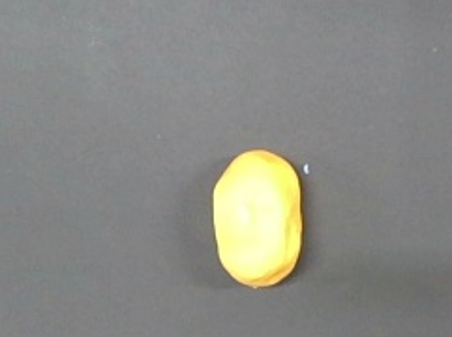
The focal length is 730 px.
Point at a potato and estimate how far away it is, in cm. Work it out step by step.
Location: (259, 218)
Opposite edges: (258, 150), (258, 287)
Span in the image = 287 − 150 = 137 px
Physical span ≈ 9.3 cm
Distance from the camera = focal length × physical span / span in the image = 730 × 9.3 / 137 = 49.6 cm
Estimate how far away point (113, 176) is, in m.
0.525
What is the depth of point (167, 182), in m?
0.527
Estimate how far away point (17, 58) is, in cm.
50.5
